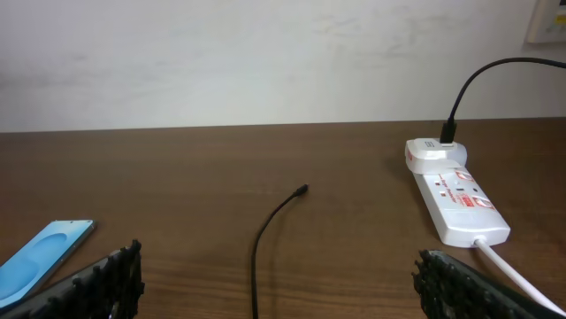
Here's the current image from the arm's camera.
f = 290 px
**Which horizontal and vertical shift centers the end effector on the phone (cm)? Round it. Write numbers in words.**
twenty-nine centimetres left; eighteen centimetres down

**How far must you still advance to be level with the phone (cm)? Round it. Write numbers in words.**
seventeen centimetres

